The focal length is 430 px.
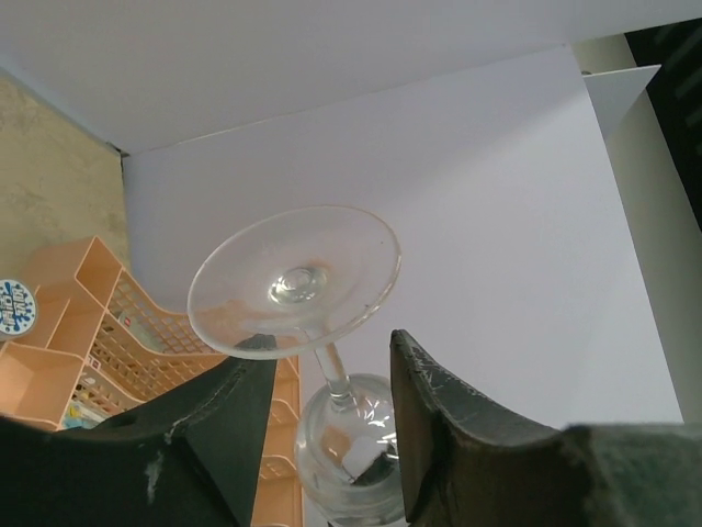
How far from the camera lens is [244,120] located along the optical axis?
855mm

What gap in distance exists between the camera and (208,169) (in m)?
0.86

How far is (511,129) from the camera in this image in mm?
811

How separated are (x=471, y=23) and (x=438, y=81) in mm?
134

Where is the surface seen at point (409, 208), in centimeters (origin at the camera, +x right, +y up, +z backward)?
(10.1, 11.2, -81.0)

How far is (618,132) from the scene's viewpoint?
207.4 cm

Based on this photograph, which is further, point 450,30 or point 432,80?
point 432,80

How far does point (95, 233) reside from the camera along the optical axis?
0.71 meters

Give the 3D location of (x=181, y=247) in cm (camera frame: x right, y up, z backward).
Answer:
(-34.3, 3.9, -83.3)

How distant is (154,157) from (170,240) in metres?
0.19

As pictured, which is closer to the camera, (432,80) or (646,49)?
(432,80)

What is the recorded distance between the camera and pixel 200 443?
0.241 ft

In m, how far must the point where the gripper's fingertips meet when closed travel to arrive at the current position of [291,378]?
0.59

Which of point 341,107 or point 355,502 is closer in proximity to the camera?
point 355,502

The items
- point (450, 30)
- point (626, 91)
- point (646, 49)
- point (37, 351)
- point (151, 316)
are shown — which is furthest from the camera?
point (646, 49)

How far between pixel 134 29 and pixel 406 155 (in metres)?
0.49

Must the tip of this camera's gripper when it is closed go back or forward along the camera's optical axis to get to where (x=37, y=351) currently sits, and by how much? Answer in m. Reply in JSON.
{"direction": "forward", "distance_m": 0.321}

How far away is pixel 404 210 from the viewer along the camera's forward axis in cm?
81.1

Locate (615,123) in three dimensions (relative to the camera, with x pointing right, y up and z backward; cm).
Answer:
(71.5, 39.6, -116.4)

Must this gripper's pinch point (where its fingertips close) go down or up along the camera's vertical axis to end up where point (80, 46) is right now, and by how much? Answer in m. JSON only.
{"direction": "up", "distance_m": 0.341}

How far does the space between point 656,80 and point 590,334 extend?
6.446 feet

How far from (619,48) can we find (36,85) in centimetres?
250.1

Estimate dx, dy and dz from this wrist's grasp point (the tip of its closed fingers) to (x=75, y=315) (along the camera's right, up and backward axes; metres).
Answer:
(-0.346, -0.036, -0.382)

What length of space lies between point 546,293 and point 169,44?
0.74 m

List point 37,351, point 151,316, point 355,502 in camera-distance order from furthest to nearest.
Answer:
point 151,316
point 37,351
point 355,502

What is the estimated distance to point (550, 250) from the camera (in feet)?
2.53

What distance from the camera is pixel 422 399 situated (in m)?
0.09
